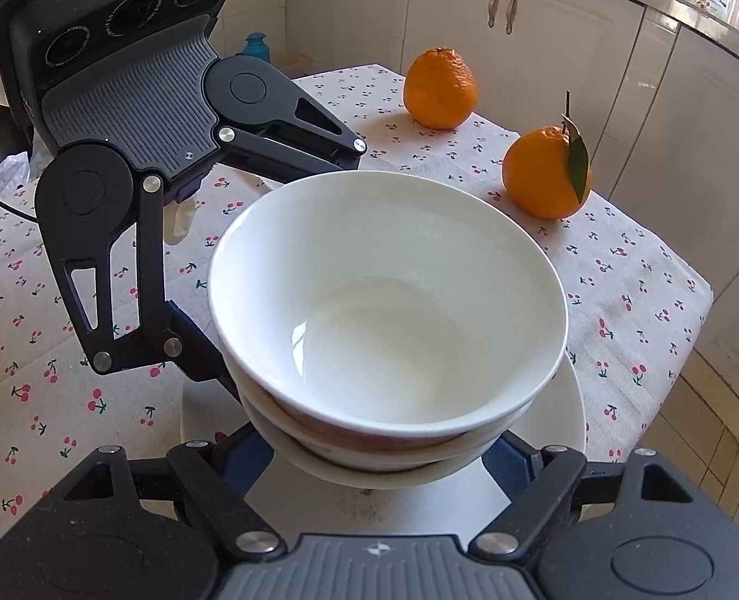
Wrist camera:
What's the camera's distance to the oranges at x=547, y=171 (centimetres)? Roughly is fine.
The depth of the oranges at x=547, y=171 is 29 cm.
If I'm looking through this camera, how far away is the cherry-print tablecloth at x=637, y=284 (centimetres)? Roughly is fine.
Seen from the camera, the cherry-print tablecloth at x=637, y=284 lies at a depth of 29 cm.
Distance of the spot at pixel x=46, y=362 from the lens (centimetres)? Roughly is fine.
The spot at pixel x=46, y=362 is at a depth of 21 cm.
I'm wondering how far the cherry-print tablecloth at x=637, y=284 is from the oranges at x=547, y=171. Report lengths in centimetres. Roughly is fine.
As the crow flies, the oranges at x=547, y=171 to the cherry-print tablecloth at x=637, y=284 is 12 cm.
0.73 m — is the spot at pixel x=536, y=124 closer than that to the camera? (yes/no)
No
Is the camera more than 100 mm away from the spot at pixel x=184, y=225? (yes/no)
Yes
